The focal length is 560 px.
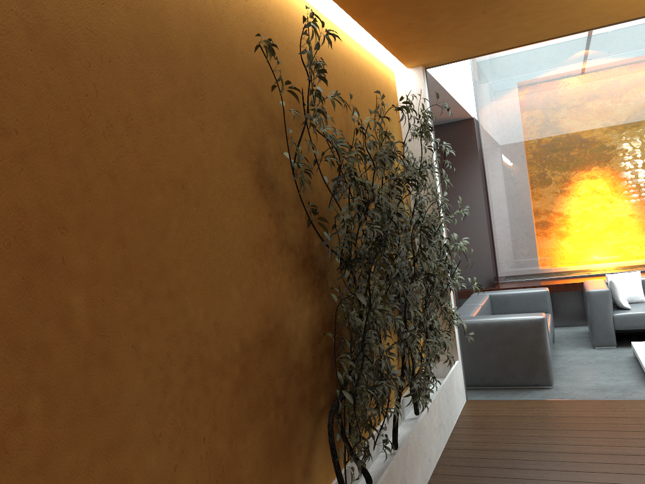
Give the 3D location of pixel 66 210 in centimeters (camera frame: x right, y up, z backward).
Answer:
(-68, 8, -149)

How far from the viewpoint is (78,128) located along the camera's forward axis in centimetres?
156

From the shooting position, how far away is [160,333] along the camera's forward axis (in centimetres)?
177

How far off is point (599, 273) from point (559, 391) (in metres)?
3.39

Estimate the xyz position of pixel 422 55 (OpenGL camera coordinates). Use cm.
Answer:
(82, 153, -459)

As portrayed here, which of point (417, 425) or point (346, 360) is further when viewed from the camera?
point (417, 425)

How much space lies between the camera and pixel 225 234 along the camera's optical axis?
2.18m

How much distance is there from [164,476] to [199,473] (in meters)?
0.18

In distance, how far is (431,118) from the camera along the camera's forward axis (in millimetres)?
4575

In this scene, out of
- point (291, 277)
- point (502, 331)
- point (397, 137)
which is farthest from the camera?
point (502, 331)

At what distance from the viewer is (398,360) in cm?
410

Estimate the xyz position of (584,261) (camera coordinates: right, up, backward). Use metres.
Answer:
(3.66, -0.27, -7.80)

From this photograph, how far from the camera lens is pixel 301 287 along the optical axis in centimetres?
274

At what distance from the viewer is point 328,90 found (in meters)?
3.40

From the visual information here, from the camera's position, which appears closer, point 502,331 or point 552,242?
point 502,331

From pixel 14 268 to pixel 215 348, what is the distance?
0.85 m

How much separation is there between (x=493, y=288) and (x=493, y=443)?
4.01 m

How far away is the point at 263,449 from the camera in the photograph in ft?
7.41

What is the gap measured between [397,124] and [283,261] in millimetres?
2657

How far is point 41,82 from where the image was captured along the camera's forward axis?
57.6 inches

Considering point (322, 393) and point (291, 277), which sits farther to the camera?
point (322, 393)

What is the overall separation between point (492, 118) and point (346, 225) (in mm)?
6391

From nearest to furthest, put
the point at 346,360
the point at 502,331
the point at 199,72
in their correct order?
the point at 199,72, the point at 346,360, the point at 502,331
